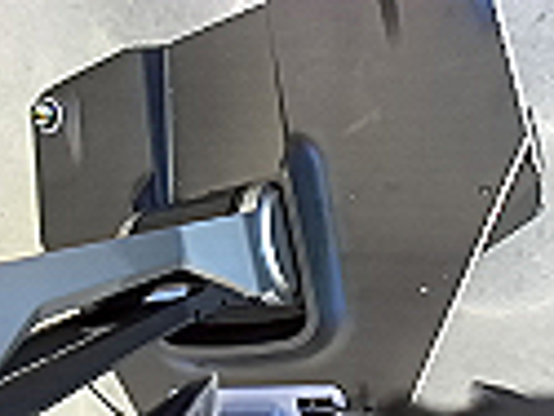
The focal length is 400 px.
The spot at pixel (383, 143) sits 15.8 inches from the camera.
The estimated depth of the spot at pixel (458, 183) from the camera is 14.7 inches.
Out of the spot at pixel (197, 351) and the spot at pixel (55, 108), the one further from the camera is the spot at pixel (55, 108).
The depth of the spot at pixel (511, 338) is 24.5 inches.
